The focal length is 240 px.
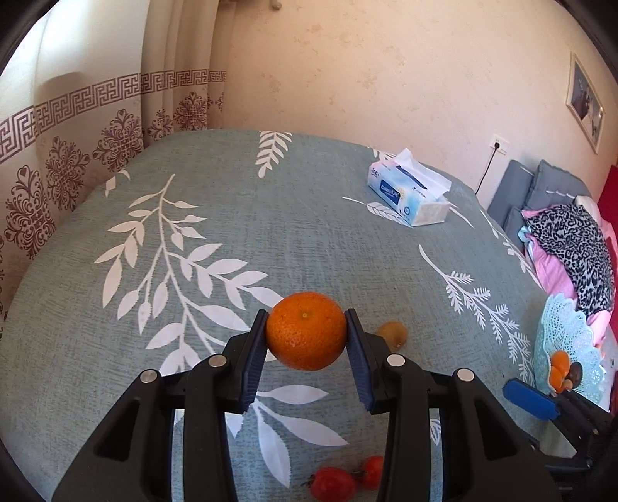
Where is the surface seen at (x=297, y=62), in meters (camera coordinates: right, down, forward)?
(-0.038, -0.806, 0.753)

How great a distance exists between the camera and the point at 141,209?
24.0 cm

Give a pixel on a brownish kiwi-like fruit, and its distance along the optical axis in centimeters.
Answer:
(392, 333), 17.3 centimeters

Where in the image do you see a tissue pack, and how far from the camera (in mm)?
(408, 192), 313 mm

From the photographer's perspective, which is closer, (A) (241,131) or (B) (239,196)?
(B) (239,196)

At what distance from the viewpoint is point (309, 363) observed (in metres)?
0.098

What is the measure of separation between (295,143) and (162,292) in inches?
14.39

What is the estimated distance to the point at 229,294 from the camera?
0.197 metres

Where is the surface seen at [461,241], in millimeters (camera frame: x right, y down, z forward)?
(251, -21, 326)

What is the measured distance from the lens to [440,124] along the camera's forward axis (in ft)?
3.070

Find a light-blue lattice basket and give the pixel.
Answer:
[559, 327]

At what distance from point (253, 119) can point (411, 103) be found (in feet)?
2.430

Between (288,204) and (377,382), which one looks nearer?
(377,382)

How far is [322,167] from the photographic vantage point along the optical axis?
394 mm

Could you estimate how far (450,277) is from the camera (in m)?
0.262

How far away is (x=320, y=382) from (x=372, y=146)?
1.109 metres

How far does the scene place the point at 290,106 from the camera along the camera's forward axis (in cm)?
88.9

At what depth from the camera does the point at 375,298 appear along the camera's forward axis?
22.2cm

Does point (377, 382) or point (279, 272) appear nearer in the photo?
point (377, 382)

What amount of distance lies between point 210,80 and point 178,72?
1.079 ft

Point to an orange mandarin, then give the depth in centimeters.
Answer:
(306,331), 9.7 centimeters
